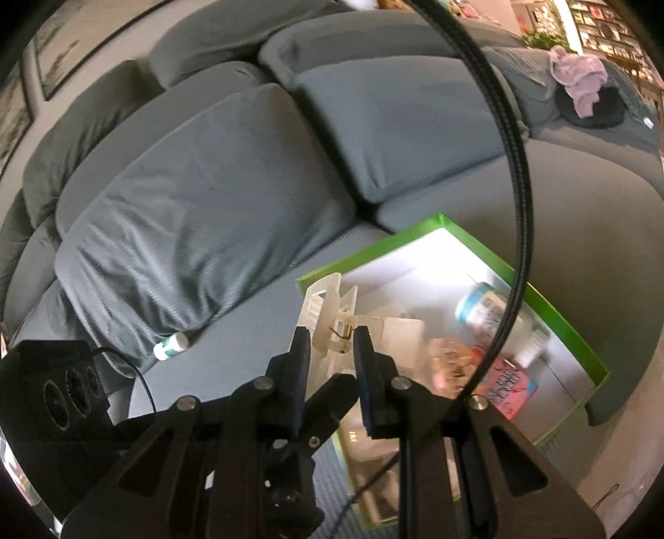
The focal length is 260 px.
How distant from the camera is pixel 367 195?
1.611ft

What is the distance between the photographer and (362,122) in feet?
1.401

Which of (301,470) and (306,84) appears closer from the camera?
(301,470)

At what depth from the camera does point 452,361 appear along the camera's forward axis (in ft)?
0.559

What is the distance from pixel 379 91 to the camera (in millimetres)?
412

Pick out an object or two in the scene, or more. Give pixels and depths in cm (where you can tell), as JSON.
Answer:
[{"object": "green box", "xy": [556, 319]}, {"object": "grey back cushion", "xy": [199, 216], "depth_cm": 36.9}, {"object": "pink card", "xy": [510, 390], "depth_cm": 14.8}, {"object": "black cable", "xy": [515, 165]}, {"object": "blue label", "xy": [485, 307], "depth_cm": 20.0}, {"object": "small green-and-white tube", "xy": [171, 346], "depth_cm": 41.3}]

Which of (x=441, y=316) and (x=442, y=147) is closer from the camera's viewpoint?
(x=441, y=316)

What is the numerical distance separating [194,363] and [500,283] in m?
0.474

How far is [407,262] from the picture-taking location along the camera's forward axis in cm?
32.3

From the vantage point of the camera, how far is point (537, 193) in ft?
1.163

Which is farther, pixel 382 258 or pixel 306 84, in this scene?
pixel 306 84

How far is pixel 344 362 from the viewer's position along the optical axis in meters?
0.143

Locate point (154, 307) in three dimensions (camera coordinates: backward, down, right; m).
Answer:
(-0.402, 0.069, -0.347)

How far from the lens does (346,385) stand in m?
0.104

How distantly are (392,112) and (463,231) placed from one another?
31.8 cm

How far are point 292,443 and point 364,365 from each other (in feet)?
0.127

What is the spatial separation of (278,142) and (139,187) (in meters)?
0.263

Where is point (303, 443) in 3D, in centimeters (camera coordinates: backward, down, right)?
(-7.4, 5.9, -1.1)
